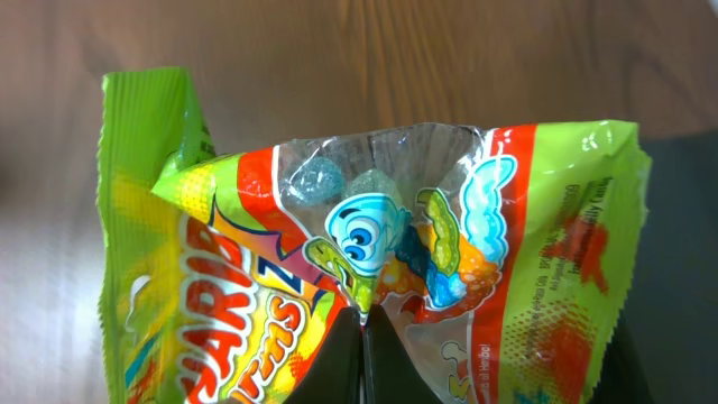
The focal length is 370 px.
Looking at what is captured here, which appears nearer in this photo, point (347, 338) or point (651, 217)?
point (347, 338)

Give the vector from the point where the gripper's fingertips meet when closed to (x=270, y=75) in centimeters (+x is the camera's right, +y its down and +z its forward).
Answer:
(-7.3, -14.2, 21.9)

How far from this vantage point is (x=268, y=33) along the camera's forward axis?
0.323 meters

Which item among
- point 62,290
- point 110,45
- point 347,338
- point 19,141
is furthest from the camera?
point 110,45

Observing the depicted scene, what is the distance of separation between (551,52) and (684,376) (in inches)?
10.99

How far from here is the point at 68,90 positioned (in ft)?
1.004

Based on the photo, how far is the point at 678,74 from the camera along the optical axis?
1.074ft

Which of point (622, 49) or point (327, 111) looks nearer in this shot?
point (327, 111)

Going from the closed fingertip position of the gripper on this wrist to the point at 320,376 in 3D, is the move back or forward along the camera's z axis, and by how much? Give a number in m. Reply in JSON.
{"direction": "back", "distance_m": 0.032}

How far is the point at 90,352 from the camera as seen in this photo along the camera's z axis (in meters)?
0.261

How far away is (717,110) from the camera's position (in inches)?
12.61

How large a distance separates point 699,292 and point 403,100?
0.277m

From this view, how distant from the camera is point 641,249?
0.289 metres

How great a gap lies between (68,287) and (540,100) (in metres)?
0.409

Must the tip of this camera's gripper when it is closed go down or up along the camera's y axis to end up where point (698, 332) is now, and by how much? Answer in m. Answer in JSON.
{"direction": "down", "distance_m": 0.065}

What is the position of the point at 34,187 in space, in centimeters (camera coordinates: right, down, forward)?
(-25.5, -1.0, 28.6)

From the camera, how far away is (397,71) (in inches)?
12.53

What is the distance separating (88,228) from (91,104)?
0.106 metres

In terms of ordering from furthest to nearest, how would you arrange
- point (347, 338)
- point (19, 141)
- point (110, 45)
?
point (110, 45), point (19, 141), point (347, 338)

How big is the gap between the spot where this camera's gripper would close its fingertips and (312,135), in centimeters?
22.9

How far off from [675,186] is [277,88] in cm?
34.6

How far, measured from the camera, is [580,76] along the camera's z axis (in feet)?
1.060

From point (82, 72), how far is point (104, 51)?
1.04 inches

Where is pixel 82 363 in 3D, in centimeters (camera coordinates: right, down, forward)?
(-19.6, 11.7, 25.9)

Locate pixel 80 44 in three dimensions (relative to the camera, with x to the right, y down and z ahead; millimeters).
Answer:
(-241, -137, 316)

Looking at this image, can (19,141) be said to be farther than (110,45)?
No

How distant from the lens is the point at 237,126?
302 mm
